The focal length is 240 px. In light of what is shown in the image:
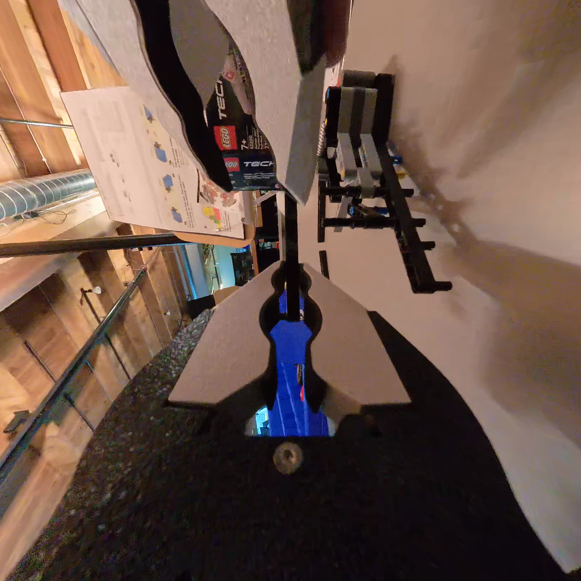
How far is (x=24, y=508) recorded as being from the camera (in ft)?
8.489

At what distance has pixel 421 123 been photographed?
13.8 centimetres

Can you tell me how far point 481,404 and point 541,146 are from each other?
113mm

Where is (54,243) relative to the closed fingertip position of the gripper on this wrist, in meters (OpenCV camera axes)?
(-0.848, -0.154, 0.724)

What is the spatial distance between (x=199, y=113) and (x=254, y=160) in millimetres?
298

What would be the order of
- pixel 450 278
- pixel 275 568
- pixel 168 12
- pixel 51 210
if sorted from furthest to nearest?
pixel 51 210 → pixel 450 278 → pixel 168 12 → pixel 275 568

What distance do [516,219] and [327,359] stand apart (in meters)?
0.094

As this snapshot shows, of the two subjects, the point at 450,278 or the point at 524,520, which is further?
the point at 450,278

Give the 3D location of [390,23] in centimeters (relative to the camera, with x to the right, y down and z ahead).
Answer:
(6.3, -16.9, 15.4)

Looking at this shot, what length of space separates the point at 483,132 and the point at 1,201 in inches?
118.16

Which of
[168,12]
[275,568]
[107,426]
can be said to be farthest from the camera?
[168,12]

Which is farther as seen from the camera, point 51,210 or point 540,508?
point 51,210

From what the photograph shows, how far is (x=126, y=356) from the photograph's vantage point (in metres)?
4.891

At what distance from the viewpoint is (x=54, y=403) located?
2566mm

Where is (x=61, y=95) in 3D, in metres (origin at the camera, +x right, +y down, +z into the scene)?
(-0.509, -0.434, 0.543)

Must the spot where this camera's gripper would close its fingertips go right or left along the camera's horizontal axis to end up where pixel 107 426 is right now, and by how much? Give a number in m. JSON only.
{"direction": "left", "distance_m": 0.044}

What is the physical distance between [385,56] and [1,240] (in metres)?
3.280

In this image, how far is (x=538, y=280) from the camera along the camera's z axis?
3.58 inches

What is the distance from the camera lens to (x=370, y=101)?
0.521ft

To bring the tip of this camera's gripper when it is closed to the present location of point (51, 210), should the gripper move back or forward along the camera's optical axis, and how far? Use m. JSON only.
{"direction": "forward", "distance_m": 2.521}

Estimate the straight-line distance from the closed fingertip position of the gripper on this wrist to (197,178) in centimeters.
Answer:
47.5

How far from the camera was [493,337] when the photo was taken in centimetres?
11.1

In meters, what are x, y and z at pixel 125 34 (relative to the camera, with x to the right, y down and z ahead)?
(-0.057, -0.088, 0.084)

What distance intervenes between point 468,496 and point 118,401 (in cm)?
8.1

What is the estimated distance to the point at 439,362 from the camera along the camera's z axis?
14.7 cm

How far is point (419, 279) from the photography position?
0.364 feet

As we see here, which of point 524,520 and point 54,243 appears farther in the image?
point 54,243
